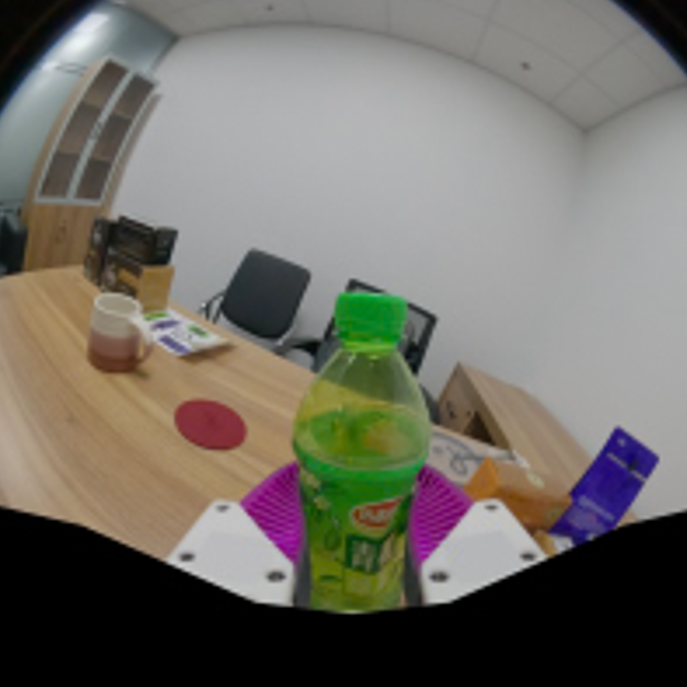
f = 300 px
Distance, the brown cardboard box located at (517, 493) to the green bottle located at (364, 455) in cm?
31.6 cm.

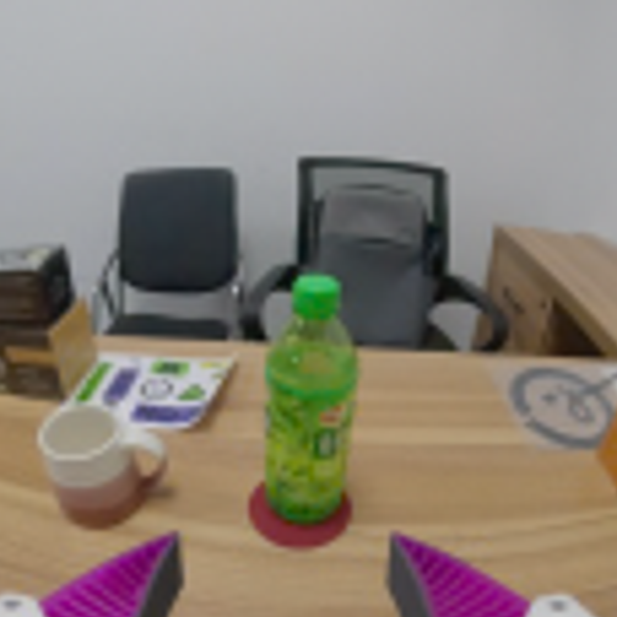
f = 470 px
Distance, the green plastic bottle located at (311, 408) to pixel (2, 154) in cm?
181.5 cm.

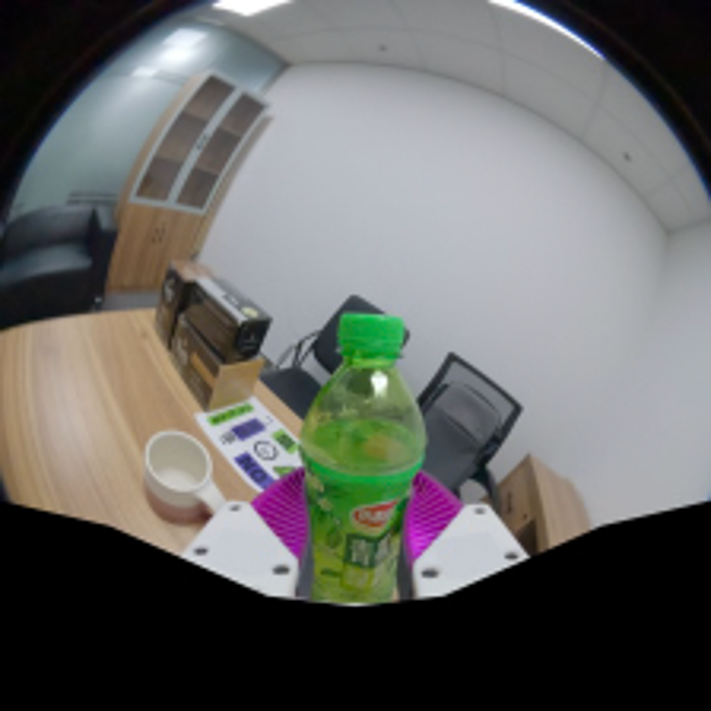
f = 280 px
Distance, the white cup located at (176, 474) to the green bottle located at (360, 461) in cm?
28.0 cm.

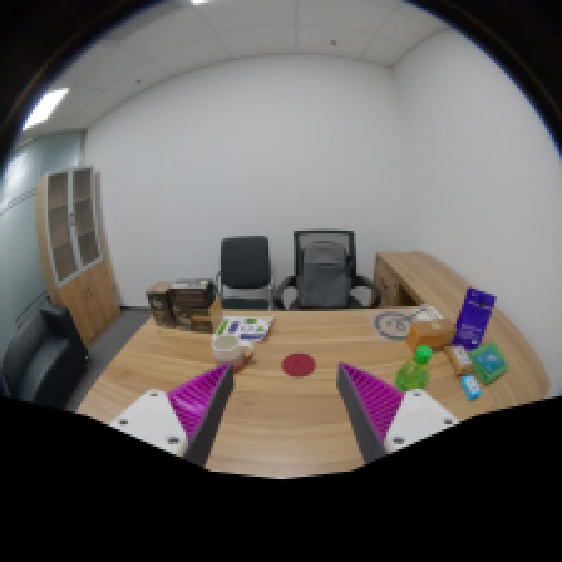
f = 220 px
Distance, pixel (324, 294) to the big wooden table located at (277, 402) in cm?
95.5 cm.

